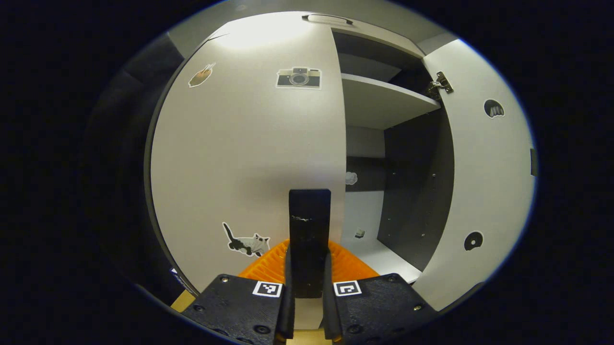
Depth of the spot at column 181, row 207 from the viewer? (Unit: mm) 131 mm
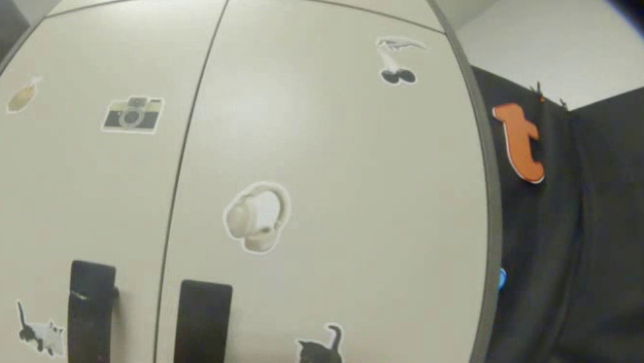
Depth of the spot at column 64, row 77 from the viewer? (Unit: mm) 233 mm
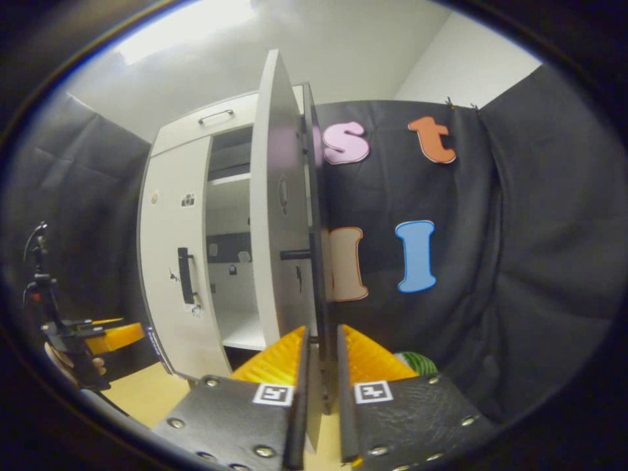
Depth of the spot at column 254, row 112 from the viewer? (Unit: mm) 187 mm
